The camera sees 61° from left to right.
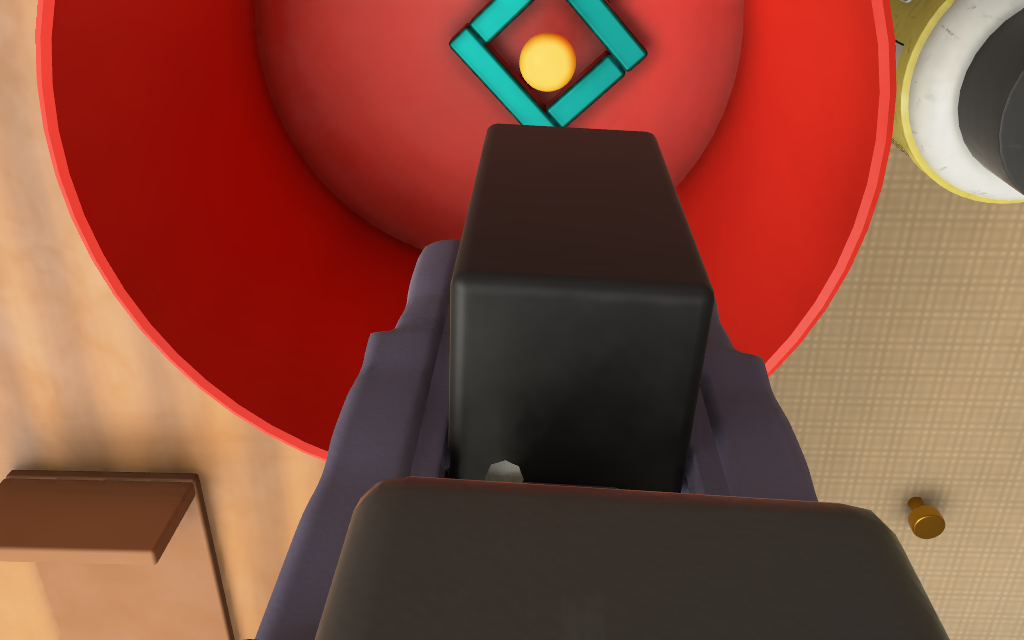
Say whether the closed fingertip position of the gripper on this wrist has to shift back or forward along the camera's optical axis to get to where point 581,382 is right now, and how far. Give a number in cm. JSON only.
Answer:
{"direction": "back", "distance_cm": 6.6}

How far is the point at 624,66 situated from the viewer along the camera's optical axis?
1.192ft

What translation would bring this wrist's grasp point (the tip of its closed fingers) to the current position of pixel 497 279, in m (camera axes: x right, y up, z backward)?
(-0.011, -0.002, 0.071)

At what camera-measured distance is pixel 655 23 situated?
366mm

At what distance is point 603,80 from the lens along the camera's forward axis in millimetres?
366

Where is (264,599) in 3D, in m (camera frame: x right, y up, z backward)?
(-0.154, -0.174, -0.541)

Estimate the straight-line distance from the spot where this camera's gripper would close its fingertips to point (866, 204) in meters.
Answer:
0.106

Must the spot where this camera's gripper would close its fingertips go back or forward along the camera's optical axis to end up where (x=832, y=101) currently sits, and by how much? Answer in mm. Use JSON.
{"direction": "forward", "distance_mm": 85}

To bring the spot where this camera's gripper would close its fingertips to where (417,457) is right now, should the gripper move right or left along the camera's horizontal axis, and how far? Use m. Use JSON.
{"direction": "left", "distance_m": 0.021}

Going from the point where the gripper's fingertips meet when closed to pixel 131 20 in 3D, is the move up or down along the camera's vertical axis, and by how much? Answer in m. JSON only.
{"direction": "up", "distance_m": 0.083}

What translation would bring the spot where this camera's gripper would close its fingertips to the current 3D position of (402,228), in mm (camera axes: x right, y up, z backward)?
(-61, 37, -246)

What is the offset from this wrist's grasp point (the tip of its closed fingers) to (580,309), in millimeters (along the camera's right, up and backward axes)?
(-1, -5, 71)

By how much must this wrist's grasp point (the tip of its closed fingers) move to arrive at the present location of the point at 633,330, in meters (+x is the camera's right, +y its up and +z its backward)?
(0.005, -0.008, 0.070)

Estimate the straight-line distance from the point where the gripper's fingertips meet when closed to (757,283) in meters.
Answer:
0.134

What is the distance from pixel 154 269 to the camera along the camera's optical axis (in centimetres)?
26.6

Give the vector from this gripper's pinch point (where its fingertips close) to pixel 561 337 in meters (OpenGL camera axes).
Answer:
(-0.003, -0.009, 0.069)

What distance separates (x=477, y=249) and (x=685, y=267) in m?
0.024

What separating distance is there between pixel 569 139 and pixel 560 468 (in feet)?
0.201

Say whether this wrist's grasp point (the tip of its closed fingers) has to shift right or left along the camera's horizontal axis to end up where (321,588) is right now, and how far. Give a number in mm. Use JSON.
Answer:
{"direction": "left", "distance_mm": 28}
